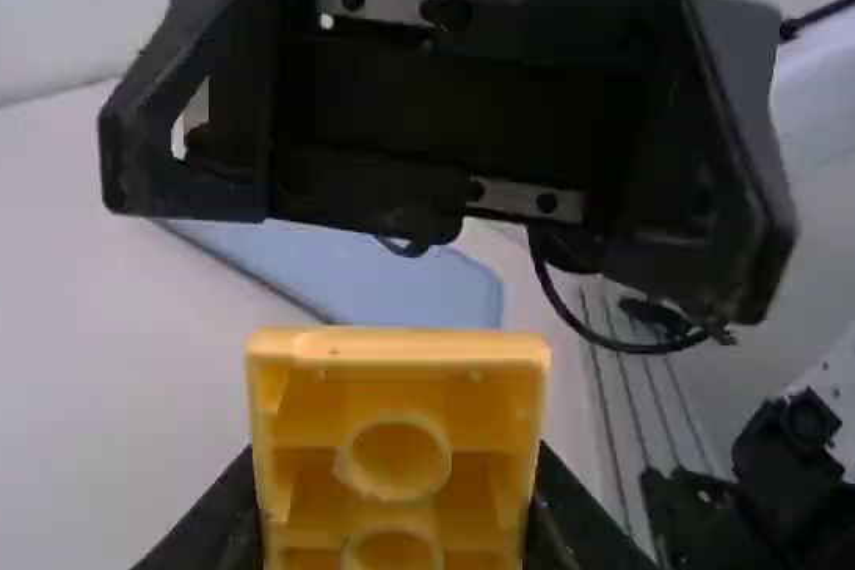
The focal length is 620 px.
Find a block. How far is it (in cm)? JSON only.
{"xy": [397, 476], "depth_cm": 7.2}
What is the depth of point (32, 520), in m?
0.306
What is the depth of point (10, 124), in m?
0.570
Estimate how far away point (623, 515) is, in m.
0.533
